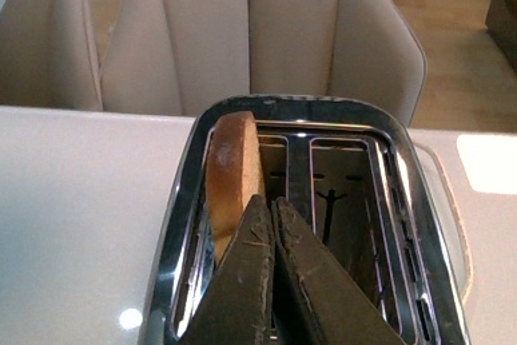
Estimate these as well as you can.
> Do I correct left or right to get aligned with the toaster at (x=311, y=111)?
right
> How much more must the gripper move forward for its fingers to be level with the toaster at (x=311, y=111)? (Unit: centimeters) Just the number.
24.7
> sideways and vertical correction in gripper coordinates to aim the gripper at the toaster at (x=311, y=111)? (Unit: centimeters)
right by 5.4 and down by 13.0
